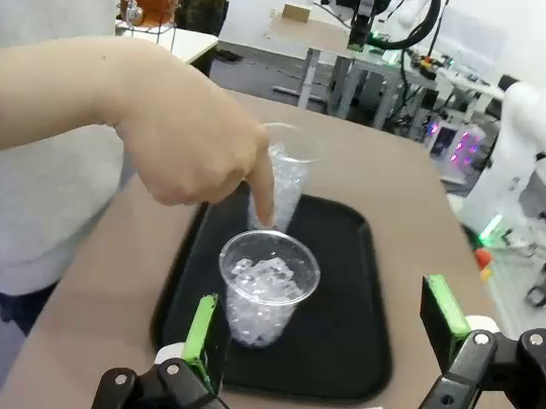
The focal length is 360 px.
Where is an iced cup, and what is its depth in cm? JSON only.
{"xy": [269, 270], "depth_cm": 35.8}
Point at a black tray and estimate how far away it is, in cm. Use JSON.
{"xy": [332, 355], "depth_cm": 38.2}
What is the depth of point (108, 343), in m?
0.307
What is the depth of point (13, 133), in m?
0.168
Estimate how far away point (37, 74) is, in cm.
16.4
